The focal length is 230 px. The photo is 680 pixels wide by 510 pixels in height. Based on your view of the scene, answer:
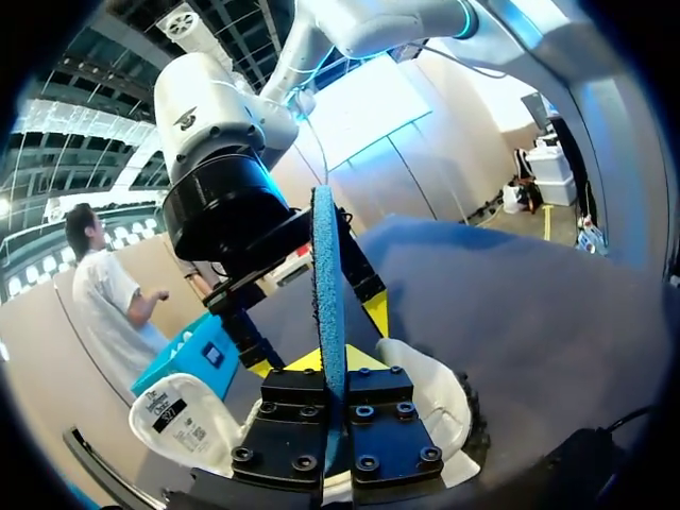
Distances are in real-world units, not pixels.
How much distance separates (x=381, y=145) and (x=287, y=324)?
75.81 inches

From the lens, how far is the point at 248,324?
0.165 m

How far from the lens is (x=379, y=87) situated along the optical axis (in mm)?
1388

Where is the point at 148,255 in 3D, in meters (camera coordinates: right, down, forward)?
(-2.039, -0.050, 1.775)

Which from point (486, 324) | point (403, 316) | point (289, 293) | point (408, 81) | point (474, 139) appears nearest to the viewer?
point (486, 324)

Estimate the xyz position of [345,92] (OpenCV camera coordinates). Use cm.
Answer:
(6.3, -136.4, 146.3)

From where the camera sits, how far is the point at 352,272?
0.159 meters

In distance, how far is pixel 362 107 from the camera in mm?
1506

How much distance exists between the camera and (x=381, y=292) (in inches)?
6.23

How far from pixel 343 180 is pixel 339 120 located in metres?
0.609

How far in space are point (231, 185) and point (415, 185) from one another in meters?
2.192

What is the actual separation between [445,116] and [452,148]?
36.6 cm

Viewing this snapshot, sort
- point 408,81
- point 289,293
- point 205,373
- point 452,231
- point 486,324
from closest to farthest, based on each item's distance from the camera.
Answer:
point 486,324 → point 205,373 → point 452,231 → point 289,293 → point 408,81

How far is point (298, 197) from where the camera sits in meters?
2.216

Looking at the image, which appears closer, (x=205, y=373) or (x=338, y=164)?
(x=205, y=373)

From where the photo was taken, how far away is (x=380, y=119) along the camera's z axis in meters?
1.524

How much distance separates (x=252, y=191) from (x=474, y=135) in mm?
2727

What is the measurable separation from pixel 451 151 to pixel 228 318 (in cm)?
246.2

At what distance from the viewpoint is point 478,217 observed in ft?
6.864

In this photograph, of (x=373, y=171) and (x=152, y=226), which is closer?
(x=373, y=171)

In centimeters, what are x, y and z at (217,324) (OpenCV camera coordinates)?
(-31.9, 17.0, 51.6)

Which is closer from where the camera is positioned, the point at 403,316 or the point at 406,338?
the point at 406,338

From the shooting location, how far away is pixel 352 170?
6.648 feet
